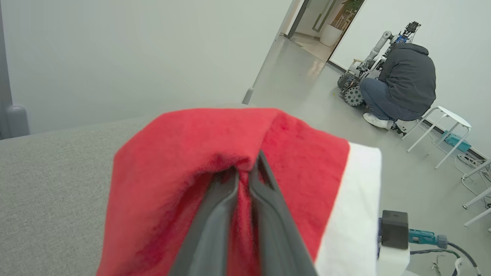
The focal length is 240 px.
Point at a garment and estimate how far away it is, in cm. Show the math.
Location: (408, 73)
Edge pixels: (400, 105), (421, 46)
Span in the image = sqrt((421 - 400)^2 + (105 - 46)^2) = 63 px
Actual span ≈ 56.6 cm
Depth = focal length * actual span / span in the image = 240 * 56.6 / 63 = 215.6 cm
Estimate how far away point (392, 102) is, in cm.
221.7
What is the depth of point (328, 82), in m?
3.281
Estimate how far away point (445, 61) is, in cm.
297.7
